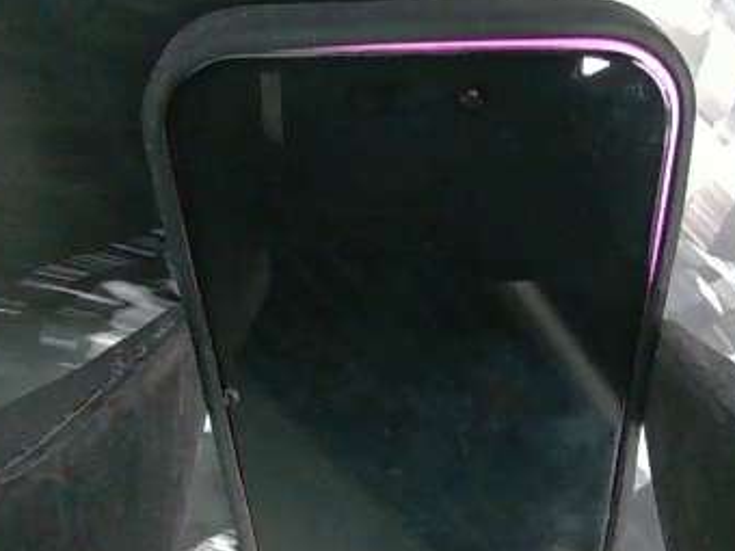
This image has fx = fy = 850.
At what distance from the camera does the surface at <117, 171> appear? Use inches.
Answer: Approximately 5.6 inches.
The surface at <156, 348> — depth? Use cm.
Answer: Its depth is about 12.6 centimetres.
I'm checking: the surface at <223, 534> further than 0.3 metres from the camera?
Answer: No
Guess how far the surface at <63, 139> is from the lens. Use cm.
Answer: Somewhere near 13.7 centimetres.
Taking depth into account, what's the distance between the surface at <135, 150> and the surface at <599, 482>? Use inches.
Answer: My estimate is 3.9 inches.
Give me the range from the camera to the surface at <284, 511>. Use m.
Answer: It's roughly 0.159 metres from the lens.
